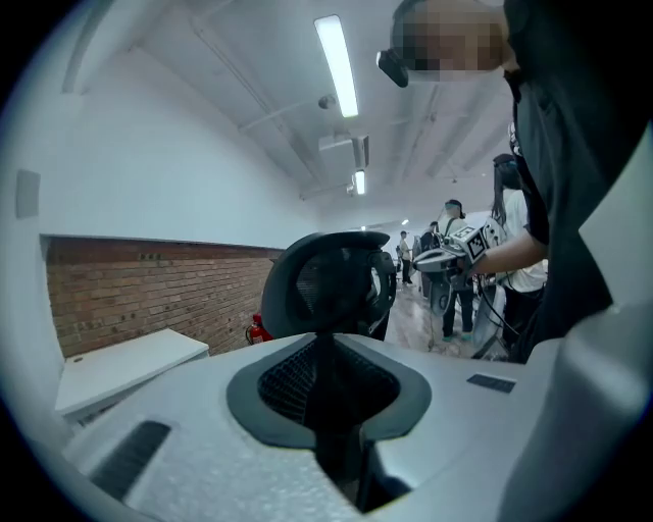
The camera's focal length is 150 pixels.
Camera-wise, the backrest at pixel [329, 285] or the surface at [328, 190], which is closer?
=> The backrest at pixel [329, 285]
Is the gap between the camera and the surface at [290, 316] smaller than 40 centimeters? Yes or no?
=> Yes
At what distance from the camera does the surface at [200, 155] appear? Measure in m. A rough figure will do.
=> 1.14 meters
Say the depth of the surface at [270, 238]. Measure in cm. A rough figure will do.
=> 236 centimeters
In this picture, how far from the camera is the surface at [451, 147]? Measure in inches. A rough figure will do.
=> 106 inches
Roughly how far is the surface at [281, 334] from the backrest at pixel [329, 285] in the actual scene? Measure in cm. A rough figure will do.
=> 11 centimeters
